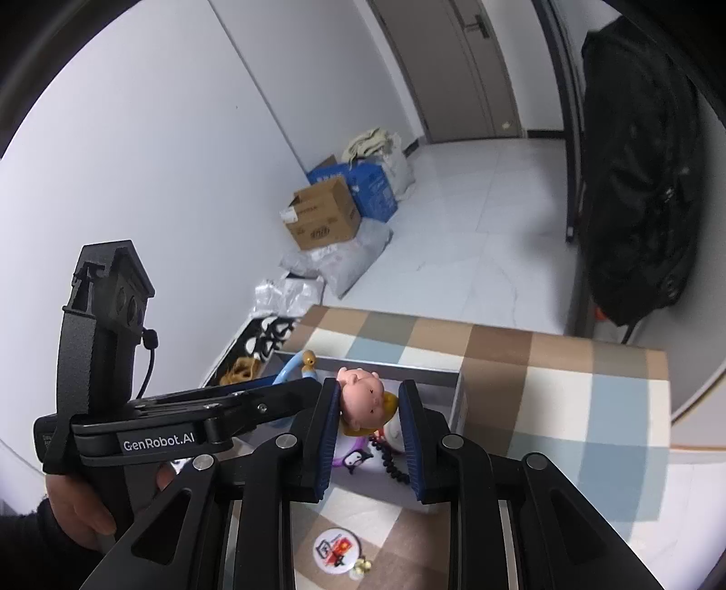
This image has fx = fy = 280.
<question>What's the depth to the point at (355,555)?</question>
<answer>Approximately 15.6 cm</answer>
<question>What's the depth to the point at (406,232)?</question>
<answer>Approximately 123.4 cm</answer>
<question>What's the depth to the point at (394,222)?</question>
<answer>Approximately 133.8 cm</answer>
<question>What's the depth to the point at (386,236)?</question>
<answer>Approximately 118.6 cm</answer>
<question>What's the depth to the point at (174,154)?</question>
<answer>Approximately 68.3 cm</answer>
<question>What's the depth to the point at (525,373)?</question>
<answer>Approximately 21.8 cm</answer>
